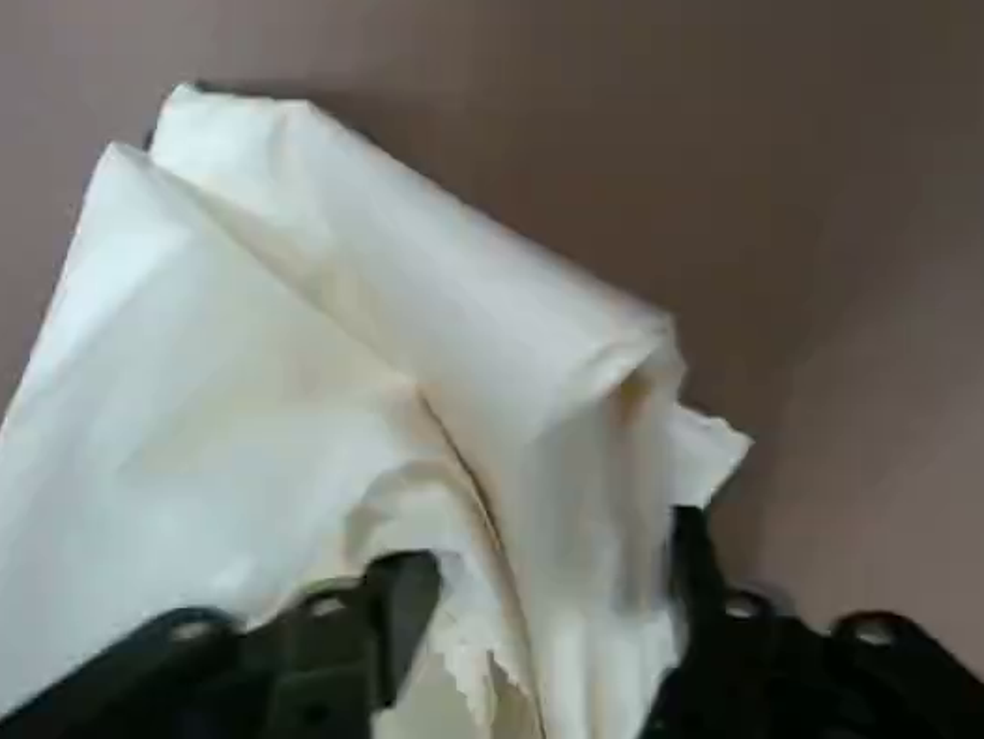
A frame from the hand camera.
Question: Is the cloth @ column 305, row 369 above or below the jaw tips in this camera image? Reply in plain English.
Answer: The cloth @ column 305, row 369 appears above the jaw tips in the camera image.

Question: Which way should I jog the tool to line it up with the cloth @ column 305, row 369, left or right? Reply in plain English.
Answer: Hmm, left.

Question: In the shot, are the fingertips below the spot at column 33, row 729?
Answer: No.

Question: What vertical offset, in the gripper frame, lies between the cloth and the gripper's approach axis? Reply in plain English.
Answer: 0.035 meters up in the wrist view.

